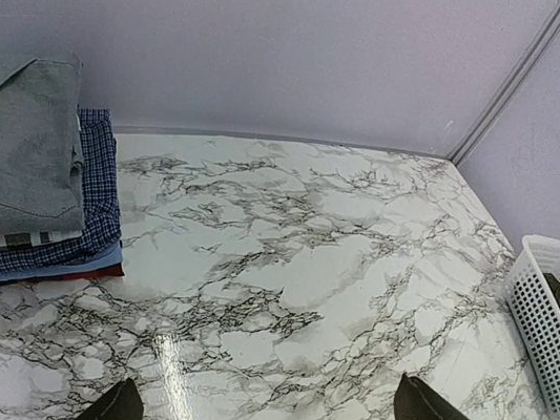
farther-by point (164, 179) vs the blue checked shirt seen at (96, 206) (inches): 5.6
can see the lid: No
